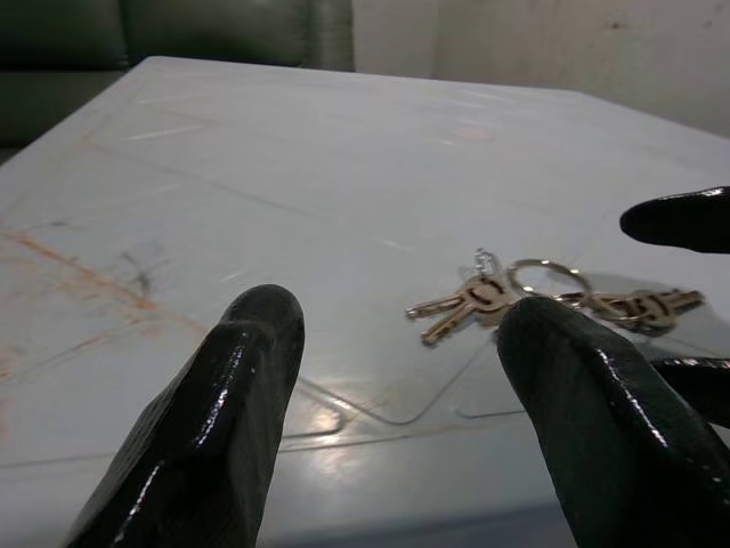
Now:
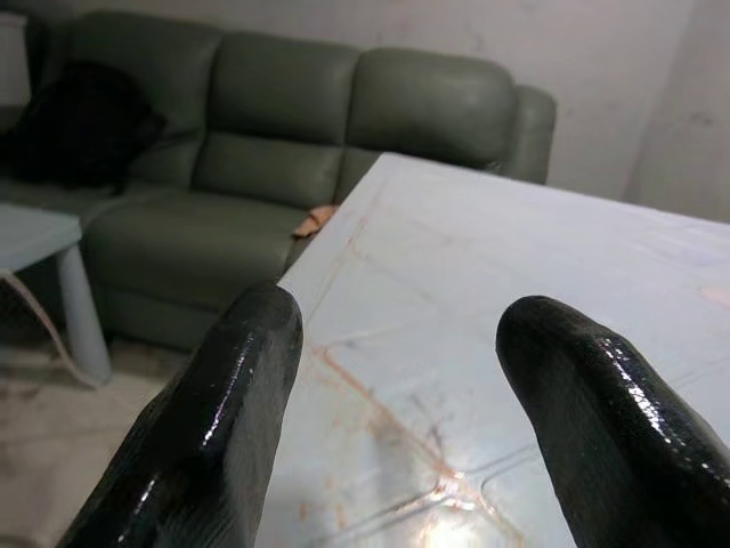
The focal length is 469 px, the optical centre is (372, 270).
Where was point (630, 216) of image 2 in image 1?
[411, 86]
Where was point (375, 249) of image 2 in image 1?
[117, 140]
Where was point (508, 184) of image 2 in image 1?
[292, 72]
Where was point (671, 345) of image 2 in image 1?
[413, 173]
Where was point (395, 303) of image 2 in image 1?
[128, 182]
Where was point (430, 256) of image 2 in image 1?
[184, 138]
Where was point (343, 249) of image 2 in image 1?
[75, 145]
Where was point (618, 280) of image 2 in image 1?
[381, 133]
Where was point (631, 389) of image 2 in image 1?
on the gripper
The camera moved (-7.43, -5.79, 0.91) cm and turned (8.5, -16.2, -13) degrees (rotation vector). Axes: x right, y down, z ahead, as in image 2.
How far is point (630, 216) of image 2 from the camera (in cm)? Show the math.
In image 1: (411, 86)
Lens distortion: small
With the camera's turn undone = (411, 86) rotated by (-8.5, 16.2, 13) degrees = (581, 180)
Parallax in x = 581 - 630 = -49 px
Pixels from centre = 581 - 372 = 209 px
Depth = (focal length * move right - pixels from centre * move ahead) / parallax = (469 * (-7.43) - 209 * 0.91) / (-49) = (-3484.67 - 190.19) / (-49) = -3674.86 / (-49) = 75.0 cm
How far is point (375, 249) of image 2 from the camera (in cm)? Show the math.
In image 1: (117, 140)
Lens distortion: small
With the camera's turn undone = (117, 140) rotated by (-8.5, 16.2, 13) degrees = (297, 188)
Parallax in x = 297 - 375 = -78 px
Pixels from centre = 297 - 372 = -75 px
Depth = (focal length * move right - pixels from centre * move ahead) / parallax = (469 * (-7.43) - (-75) * 0.91) / (-78) = (-3484.67 - (-68.25)) / (-78) = -3416.42 / (-78) = 43.8 cm
